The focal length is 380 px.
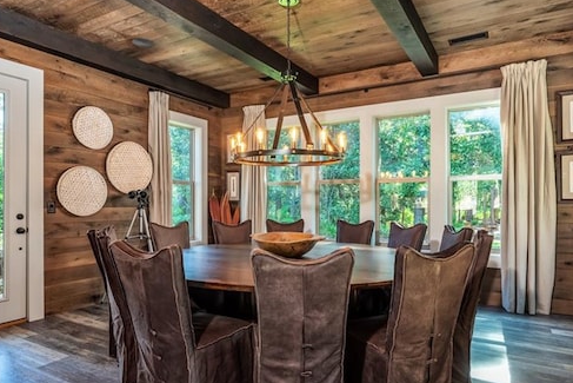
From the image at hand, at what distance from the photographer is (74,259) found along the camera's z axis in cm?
388

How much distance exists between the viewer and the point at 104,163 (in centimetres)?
417

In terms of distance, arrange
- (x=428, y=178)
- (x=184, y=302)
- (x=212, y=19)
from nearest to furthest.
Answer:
1. (x=184, y=302)
2. (x=212, y=19)
3. (x=428, y=178)

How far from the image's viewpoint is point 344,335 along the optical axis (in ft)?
5.50

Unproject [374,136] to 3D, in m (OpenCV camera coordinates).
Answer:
(1.08, -0.67, 4.73)

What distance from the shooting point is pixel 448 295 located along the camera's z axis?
1.75m

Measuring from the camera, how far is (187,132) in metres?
5.46

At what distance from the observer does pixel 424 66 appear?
4045 mm

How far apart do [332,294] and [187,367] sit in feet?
2.61

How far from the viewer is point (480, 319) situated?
11.8ft

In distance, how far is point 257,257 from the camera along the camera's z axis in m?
1.55

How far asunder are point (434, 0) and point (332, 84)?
6.39 ft

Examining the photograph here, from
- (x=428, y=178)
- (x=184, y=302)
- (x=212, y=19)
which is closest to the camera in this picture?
(x=184, y=302)

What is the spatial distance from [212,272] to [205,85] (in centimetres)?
362

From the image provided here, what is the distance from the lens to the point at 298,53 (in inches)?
165

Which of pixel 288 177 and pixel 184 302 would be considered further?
pixel 288 177

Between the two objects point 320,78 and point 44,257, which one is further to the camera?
point 320,78

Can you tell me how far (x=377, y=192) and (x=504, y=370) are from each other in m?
2.53

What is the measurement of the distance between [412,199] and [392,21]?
2.17 m

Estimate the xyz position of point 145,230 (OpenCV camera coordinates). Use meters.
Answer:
(-1.63, 0.45, 4.40)

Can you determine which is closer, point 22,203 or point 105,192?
point 22,203

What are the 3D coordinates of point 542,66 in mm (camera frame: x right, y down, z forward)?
(2461, -1191, 3756)

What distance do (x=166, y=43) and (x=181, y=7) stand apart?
109 centimetres
